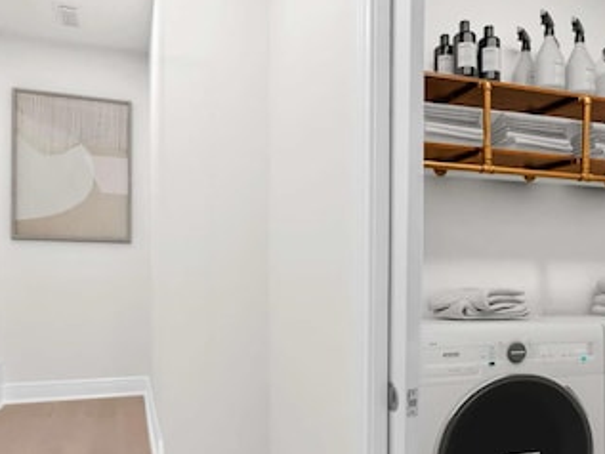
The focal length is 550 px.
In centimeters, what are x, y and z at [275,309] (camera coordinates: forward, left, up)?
(192, 9, -30)

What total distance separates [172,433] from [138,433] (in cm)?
87

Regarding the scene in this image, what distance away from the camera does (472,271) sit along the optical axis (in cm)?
223

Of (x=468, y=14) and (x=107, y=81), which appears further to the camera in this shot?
(x=107, y=81)

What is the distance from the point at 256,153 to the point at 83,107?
2007mm

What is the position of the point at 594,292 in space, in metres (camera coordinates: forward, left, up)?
(2.38, -1.30, -0.30)

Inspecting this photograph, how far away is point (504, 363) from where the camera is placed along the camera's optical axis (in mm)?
1635

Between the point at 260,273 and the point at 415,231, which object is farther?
the point at 260,273

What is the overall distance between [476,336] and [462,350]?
0.20 feet

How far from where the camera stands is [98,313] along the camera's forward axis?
11.7 feet

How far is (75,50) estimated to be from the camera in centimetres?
363

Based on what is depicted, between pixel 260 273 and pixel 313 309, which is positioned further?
pixel 260 273

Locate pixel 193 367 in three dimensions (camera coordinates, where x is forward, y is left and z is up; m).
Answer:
(1.91, 0.38, -0.50)

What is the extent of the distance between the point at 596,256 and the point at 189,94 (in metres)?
1.85

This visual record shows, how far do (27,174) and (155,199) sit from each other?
1450mm

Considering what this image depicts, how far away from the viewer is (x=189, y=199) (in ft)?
6.39

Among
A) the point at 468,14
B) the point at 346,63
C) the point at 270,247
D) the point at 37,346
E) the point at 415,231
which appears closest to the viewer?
the point at 415,231

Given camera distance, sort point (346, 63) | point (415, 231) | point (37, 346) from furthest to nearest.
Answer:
point (37, 346)
point (346, 63)
point (415, 231)

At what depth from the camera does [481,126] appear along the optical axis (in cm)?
202

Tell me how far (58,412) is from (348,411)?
7.99ft

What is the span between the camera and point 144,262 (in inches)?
145

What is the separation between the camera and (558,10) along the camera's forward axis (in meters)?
2.55

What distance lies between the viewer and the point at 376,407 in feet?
3.75
